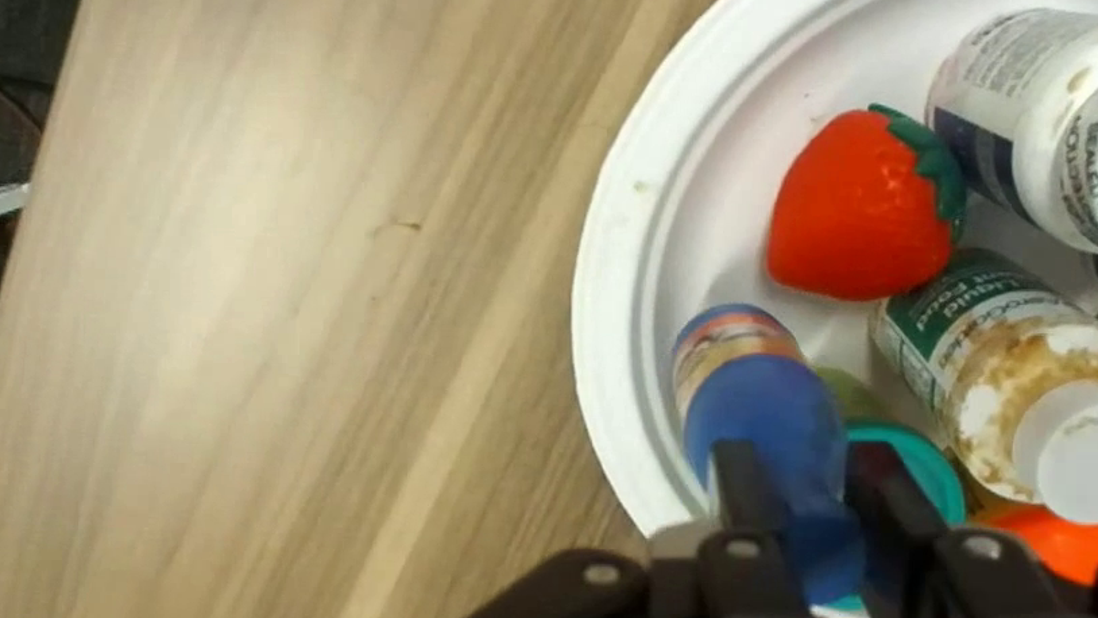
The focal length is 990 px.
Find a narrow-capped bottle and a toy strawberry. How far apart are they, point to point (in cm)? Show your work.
Narrow-capped bottle: at (1015, 379), depth ~ 20.3 cm
Toy strawberry: at (859, 209), depth ~ 22.5 cm
Gap across the image ~ 4.7 cm
Depth gap = 22.5 - 20.3 = 2.2 cm
Straight-line distance = sqrt(gap across the image**2 + depth gap**2) = sqrt(4.7**2 + 2.2**2) = 5.2 cm
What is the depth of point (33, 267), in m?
0.265
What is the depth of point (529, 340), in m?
0.278
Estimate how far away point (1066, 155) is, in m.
0.188
